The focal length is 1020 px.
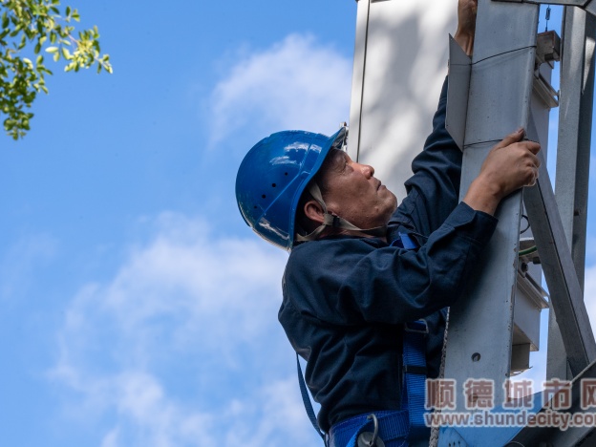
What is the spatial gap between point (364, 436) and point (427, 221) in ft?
2.89

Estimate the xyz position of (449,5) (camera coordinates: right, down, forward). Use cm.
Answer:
(73, -105, 489)

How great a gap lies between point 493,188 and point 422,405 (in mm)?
656

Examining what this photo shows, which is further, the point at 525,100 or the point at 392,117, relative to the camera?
the point at 392,117

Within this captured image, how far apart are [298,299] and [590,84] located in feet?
5.78

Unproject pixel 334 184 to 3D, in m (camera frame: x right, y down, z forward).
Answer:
(0.13, -0.14, 3.55)

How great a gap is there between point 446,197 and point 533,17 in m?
0.80

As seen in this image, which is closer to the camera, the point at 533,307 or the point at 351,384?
the point at 351,384

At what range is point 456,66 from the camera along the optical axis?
9.42ft

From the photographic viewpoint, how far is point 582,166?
13.1ft

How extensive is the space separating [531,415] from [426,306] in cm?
46

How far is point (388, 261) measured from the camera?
9.40ft

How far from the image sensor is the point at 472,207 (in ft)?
8.95

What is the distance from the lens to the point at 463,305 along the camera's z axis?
2.71 metres

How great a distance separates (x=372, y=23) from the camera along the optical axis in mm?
5113

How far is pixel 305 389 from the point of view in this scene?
339 centimetres

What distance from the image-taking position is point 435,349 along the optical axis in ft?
10.0

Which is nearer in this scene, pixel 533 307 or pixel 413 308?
pixel 413 308

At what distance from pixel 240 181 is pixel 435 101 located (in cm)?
145

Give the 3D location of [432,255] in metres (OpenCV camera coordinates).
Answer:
(0.37, 0.09, 2.77)

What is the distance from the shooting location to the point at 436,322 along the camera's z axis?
312cm
